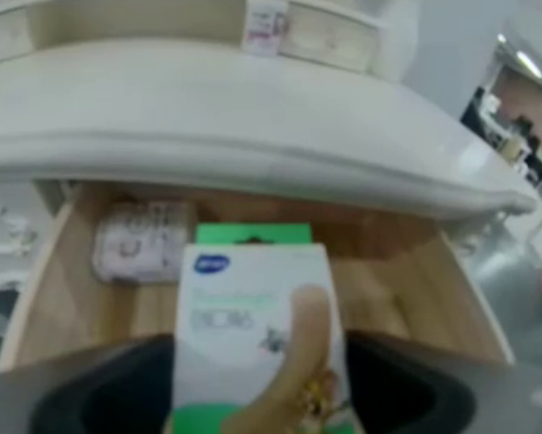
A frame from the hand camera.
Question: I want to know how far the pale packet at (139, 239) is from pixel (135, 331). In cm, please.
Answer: 7.0 cm

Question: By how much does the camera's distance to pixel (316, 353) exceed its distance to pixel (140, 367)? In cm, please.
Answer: 2.4 cm

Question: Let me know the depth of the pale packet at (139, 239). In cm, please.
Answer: 16.5 cm

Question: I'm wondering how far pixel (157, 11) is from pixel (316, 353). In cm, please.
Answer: 48.3 cm

